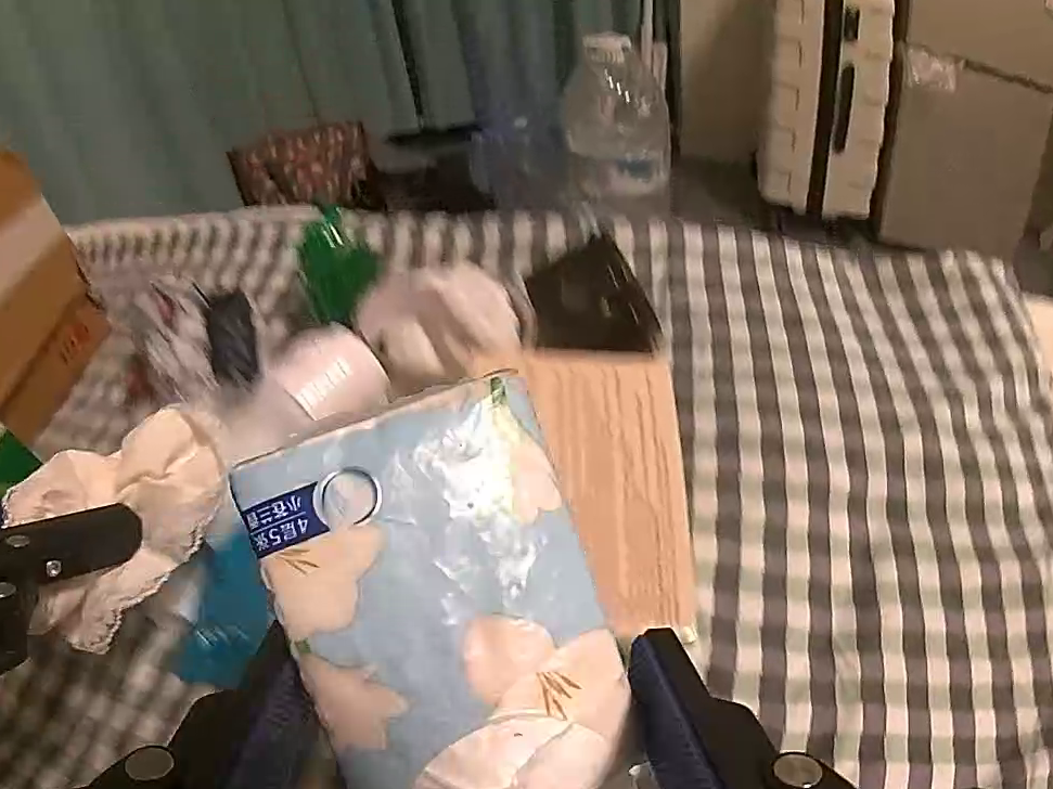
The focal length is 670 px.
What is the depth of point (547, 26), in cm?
163.4
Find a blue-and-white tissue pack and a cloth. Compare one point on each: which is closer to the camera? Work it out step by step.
Blue-and-white tissue pack: pixel (441, 615), depth ≈ 9.4 cm
Cloth: pixel (149, 494), depth ≈ 18.0 cm
Depths: 9.4 < 18.0
Closer: blue-and-white tissue pack
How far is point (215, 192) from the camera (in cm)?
141.3
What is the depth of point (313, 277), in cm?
31.3
